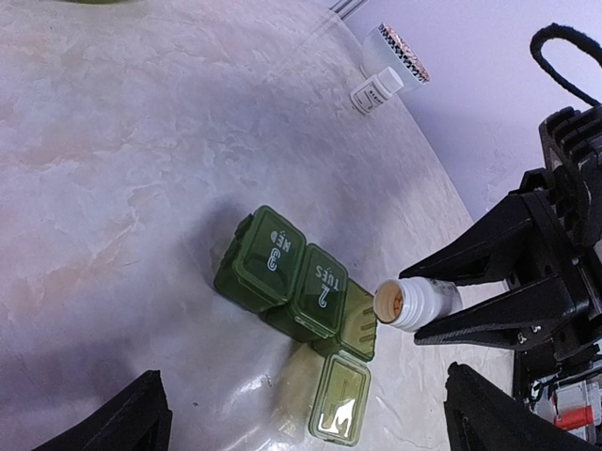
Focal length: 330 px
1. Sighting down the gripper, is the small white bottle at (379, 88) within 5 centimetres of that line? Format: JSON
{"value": false}
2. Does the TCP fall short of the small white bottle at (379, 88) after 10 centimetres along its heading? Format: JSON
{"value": true}
